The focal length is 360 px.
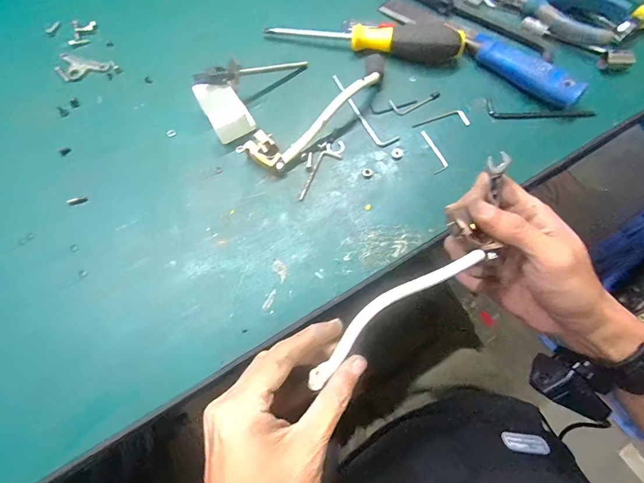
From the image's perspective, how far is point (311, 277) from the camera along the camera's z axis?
0.990 ft

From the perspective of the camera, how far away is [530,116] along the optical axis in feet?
1.177

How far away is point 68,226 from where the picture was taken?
0.322 metres

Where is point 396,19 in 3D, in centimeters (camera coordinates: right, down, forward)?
(8.2, -24.4, 39.2)

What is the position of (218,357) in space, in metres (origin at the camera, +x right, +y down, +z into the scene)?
(-0.082, 0.092, 0.282)

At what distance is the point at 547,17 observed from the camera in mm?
371

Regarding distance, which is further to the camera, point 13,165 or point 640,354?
point 13,165

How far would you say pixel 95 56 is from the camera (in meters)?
0.385

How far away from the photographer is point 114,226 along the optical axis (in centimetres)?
32.4

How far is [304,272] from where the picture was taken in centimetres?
30.3

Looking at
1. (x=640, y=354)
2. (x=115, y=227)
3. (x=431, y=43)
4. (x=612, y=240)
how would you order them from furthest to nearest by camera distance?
1. (x=612, y=240)
2. (x=431, y=43)
3. (x=115, y=227)
4. (x=640, y=354)

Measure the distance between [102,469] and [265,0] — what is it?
1.021m

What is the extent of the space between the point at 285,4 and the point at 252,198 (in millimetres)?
258

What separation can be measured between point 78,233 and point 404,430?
425 millimetres

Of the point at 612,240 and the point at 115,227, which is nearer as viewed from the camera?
the point at 115,227

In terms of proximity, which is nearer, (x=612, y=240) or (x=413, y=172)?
(x=413, y=172)

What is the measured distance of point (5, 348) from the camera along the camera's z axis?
0.299 m

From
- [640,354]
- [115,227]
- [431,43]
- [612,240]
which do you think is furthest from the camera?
[612,240]

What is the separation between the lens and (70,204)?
32.9cm

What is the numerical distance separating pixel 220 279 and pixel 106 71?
0.267 metres

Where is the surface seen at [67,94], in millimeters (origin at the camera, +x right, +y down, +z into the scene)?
(-263, -152, 368)

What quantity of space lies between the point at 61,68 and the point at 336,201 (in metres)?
0.330

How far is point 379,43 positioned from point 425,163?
0.135m
